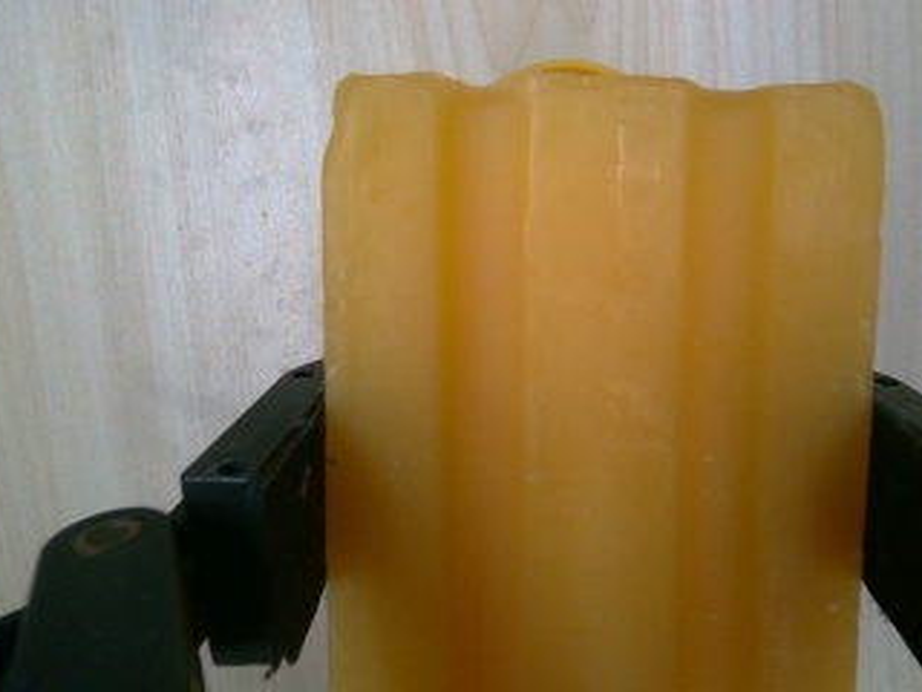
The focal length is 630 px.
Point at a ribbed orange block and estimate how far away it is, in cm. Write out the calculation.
Pixel: (600, 252)
Edge pixels: (329, 380), (868, 380)
Span in the image = 868 - 329 = 539 px
Real span ~ 6.5 cm
Depth = focal length * real span / span in the image = 630 * 6.5 / 539 = 7.6 cm
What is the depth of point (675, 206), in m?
0.070
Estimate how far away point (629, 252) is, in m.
0.069
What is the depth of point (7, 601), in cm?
17.1
